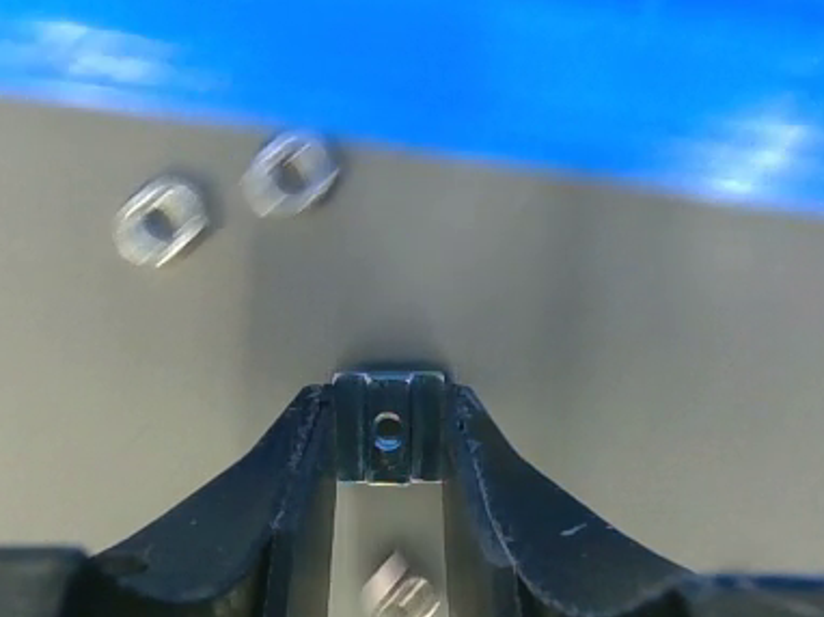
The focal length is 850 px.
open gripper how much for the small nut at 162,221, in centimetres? 1.4 centimetres
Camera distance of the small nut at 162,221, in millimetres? 155 millimetres
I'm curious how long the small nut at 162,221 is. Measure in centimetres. 2.0 centimetres
